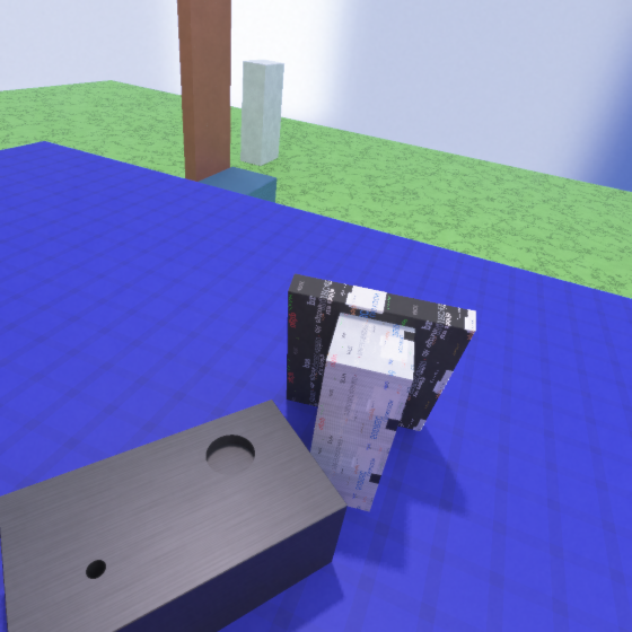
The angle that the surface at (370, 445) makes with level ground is 90°.
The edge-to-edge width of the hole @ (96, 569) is 1.0 cm.
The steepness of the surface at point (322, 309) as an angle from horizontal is 74°.
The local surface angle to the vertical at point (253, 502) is 90°.
